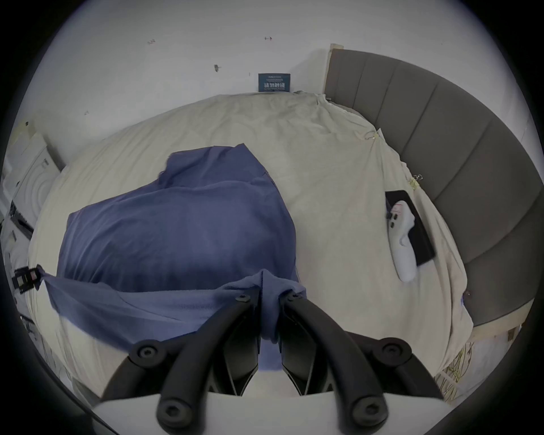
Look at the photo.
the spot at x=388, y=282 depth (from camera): 19.5 cm
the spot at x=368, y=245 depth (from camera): 22.5 cm
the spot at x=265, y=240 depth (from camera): 22.4 cm
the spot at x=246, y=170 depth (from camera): 29.5 cm
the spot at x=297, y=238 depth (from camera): 23.6 cm
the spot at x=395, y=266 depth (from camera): 20.5 cm
